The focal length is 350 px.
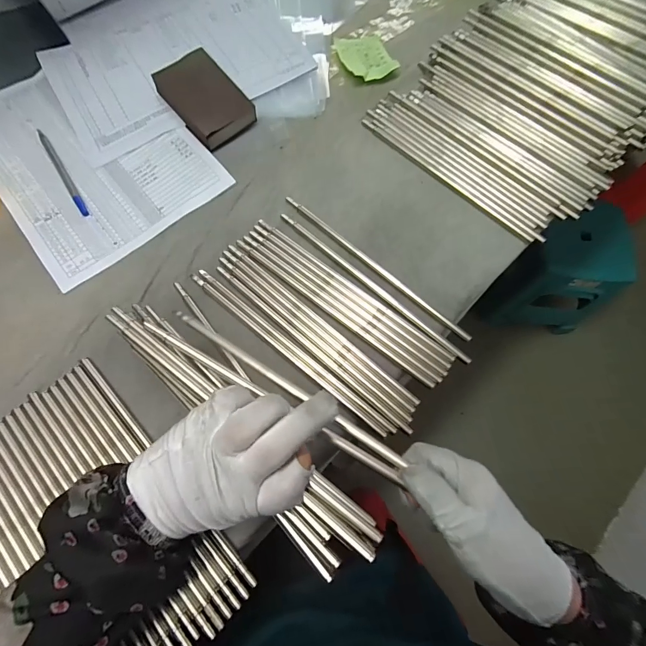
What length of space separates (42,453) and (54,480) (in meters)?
0.025

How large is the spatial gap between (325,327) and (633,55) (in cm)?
49.2

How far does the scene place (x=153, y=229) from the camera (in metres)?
0.373

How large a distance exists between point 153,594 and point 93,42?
2.060 ft

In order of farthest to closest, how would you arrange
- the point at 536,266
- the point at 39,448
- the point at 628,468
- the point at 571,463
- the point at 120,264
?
the point at 571,463 > the point at 628,468 > the point at 536,266 > the point at 120,264 > the point at 39,448

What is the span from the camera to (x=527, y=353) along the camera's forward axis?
4.466 ft

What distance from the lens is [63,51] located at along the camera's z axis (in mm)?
450

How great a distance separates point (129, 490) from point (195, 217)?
0.889 ft

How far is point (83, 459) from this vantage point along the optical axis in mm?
287

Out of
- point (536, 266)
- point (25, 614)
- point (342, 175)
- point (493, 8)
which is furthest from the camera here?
point (536, 266)

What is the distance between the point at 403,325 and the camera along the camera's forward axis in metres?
0.326

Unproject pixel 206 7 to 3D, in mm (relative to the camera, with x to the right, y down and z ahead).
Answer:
(-163, -439, 492)

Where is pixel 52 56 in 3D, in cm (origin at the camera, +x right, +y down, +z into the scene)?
(-34.5, -33.9, 44.9)

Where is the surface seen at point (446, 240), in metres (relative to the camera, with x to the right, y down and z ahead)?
(0.129, -0.086, 0.369)

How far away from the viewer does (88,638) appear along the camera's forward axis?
0.629 ft

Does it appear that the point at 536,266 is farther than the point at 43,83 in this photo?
Yes

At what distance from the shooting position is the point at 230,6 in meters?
0.489

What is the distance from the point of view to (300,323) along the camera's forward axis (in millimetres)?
330

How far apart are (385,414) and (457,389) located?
131.8cm

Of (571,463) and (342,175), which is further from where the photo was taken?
(571,463)

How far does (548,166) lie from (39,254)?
55.1 centimetres

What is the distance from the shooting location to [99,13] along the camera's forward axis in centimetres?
49.5
